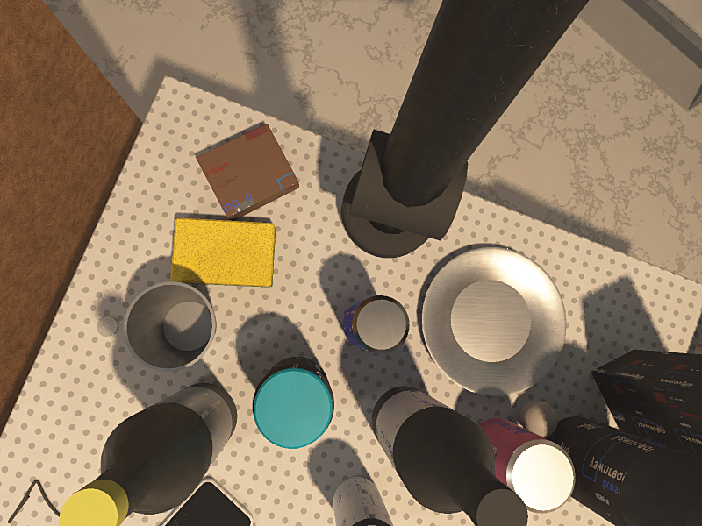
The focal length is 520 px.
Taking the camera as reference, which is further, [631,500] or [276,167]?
[276,167]

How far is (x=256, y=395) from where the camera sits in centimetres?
45.0

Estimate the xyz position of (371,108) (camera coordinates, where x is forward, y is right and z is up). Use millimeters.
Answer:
(1586, 63, 475)

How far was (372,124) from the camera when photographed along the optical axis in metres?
1.58

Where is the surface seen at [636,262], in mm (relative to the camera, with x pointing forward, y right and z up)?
(637, 352, 1)

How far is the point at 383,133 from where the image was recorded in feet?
1.58

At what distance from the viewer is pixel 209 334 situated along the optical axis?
1.904 feet

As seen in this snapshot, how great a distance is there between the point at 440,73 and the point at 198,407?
33.4 cm

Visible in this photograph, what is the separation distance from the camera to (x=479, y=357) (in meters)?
0.60

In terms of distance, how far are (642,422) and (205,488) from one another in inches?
18.66

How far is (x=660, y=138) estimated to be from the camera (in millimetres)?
1654

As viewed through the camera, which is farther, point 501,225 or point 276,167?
point 501,225

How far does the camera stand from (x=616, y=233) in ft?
5.26

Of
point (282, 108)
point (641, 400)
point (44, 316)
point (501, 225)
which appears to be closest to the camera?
point (641, 400)

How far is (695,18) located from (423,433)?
1602 millimetres

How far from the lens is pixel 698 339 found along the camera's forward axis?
2.068 feet

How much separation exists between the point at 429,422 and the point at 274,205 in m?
0.32
